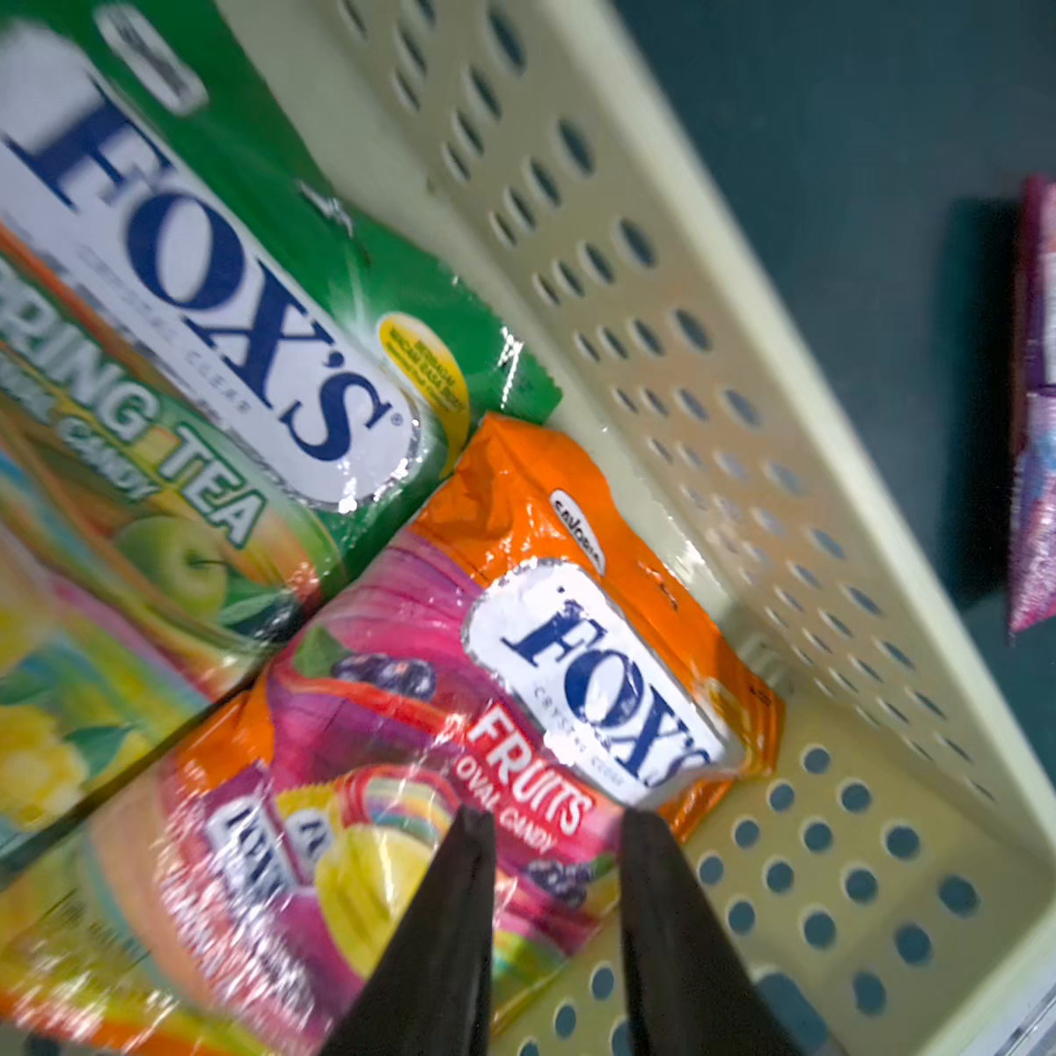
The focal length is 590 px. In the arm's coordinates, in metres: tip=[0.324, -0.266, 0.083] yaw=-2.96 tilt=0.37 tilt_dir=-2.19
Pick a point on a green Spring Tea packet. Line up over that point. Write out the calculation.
Green Spring Tea packet: at (163, 276)
Going straight down, the gripper lands at: (506, 697)
Offset right in the image ≈ -0.062 m
Offset up in the image ≈ 0.088 m
Image right, in the arm's axes = (cos(yaw), sin(yaw)) = (cos(-2.96), sin(-2.96)) = (-0.984, -0.181)
Image up, in the arm's axes = (-sin(yaw), cos(yaw)) = (0.181, -0.984)
Move = offset right × image right + offset up × image up = -0.062 × (-0.984, -0.181) + 0.088 × (0.181, -0.984) = (0.077, -0.075) m
New position = tip + move = (0.324, -0.266) + (0.077, -0.075) = (0.401, -0.341) m
Length of the move = √(0.077² + (-0.075)²) = 0.107 m
Lined up already (within 0.02 m)? 0.107 ≥ 0.02, so no
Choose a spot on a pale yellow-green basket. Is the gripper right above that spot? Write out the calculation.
Pale yellow-green basket: at (729, 322)
Going straight down, the gripper lands at: (506, 697)
Offset right in the image ≈ 0.023 m
Offset up in the image ≈ 0.076 m
Image right, in the arm's axes = (cos(yaw), sin(yaw)) = (cos(-2.96), sin(-2.96)) = (-0.984, -0.181)
Image up, in the arm's axes = (-sin(yaw), cos(yaw)) = (0.181, -0.984)
Move = offset right × image right + offset up × image up = 0.023 × (-0.984, -0.181) + 0.076 × (0.181, -0.984) = (-0.009, -0.079) m
New position = tip + move = (0.324, -0.266) + (-0.009, -0.079) = (0.315, -0.345) m
Length of the move = √((-0.009)² + (-0.079)²) = 0.080 m
Lined up (within 0.02 m)? 0.080 ≥ 0.02, so no
